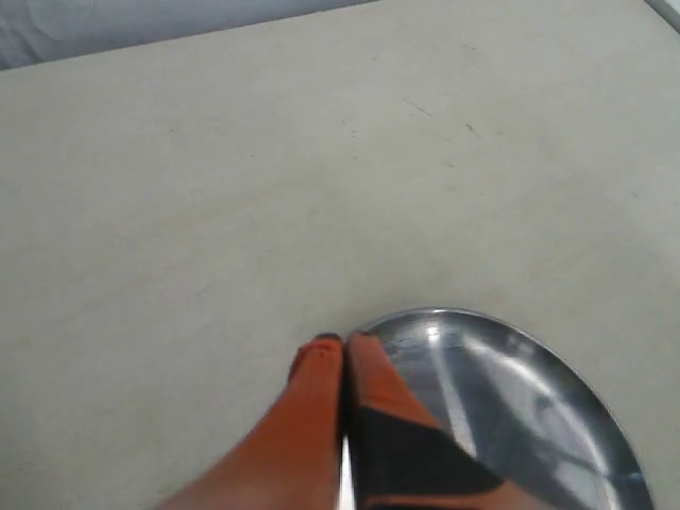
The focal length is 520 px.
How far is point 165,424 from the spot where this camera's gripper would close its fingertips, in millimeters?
218

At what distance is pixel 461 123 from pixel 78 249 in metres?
0.327

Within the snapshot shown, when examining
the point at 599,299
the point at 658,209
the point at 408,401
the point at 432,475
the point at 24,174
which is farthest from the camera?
the point at 658,209

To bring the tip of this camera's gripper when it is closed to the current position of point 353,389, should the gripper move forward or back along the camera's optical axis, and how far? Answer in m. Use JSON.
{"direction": "back", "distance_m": 0.028}

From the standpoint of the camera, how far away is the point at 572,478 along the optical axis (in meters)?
0.352

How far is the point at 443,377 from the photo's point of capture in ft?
1.168

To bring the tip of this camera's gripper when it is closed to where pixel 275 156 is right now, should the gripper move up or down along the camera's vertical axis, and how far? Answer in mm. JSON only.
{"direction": "up", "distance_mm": 91}

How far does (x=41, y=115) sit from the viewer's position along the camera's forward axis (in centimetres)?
37.1

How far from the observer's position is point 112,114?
38.8 centimetres

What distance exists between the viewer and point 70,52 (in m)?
0.450

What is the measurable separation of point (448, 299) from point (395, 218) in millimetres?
75

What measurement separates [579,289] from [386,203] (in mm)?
164

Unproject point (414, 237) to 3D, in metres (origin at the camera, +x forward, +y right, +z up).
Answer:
(0.406, 0.059, -0.005)

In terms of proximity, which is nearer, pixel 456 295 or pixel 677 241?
pixel 456 295

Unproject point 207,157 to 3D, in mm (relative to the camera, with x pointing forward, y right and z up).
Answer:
(394, -98, 55)

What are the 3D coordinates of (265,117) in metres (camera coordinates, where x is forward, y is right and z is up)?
(0.429, -0.060, 0.094)

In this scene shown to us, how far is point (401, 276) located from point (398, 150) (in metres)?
0.118

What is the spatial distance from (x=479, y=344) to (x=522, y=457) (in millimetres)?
75

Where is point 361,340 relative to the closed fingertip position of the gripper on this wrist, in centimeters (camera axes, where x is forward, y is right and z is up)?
(-0.9, 0.3, 0.9)

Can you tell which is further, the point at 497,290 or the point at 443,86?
the point at 443,86

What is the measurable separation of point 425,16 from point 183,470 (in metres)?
0.464

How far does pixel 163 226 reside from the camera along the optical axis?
356mm

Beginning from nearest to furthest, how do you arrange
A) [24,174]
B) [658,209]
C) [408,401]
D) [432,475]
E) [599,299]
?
1. [432,475]
2. [408,401]
3. [24,174]
4. [599,299]
5. [658,209]

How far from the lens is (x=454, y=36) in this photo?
0.532 metres

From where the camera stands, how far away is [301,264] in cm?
37.2

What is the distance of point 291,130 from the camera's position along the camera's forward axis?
431mm
